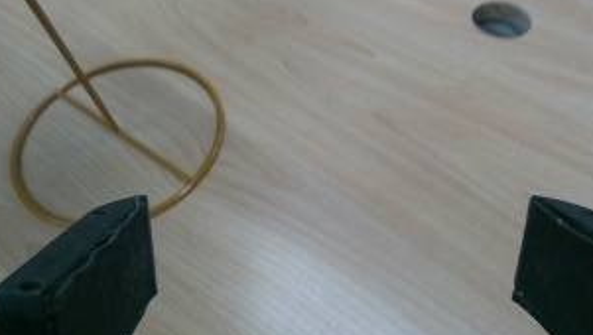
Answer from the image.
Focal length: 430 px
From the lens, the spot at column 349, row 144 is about 30.6 cm away.
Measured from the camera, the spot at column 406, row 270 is 25.2 cm away.
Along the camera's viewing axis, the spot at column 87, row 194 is 29.4 cm out.
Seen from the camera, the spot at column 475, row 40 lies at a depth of 36.4 cm.
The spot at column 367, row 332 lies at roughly 23.3 cm from the camera.
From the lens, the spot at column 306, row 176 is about 29.3 cm away.
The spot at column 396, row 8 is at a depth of 39.2 cm.
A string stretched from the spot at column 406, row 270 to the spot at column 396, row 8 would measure 25.0 cm.
